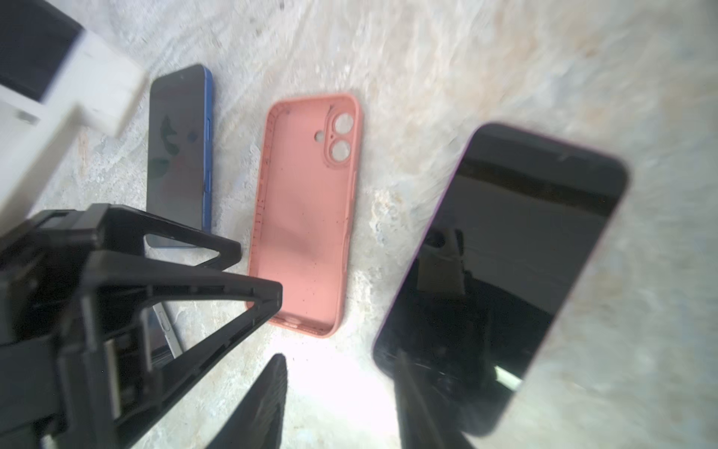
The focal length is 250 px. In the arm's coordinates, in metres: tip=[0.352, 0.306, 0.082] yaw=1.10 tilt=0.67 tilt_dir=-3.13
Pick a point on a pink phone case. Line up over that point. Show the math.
Pink phone case: pixel (305, 189)
Where the gripper would land: (375, 323)
Offset right in the picture ≈ -0.049 m
Offset up in the picture ≈ 0.085 m
Picture right, in the arm's axes = (cos(yaw), sin(yaw)) = (cos(1.10), sin(1.10)) = (0.454, 0.891)
Picture up, in the arm's axes = (-sin(yaw), cos(yaw)) = (-0.891, 0.454)
Move = offset right * picture right + offset up * picture up = -0.049 * (0.454, 0.891) + 0.085 * (-0.891, 0.454) = (-0.098, -0.005) m
Goal = tip + move = (0.352, 0.306) + (-0.098, -0.005) = (0.254, 0.301) m
Distance to move = sqrt((-0.098)^2 + (-0.005)^2) = 0.098 m
Lined up to begin with (within 0.02 m)? 0.098 >= 0.02, so no
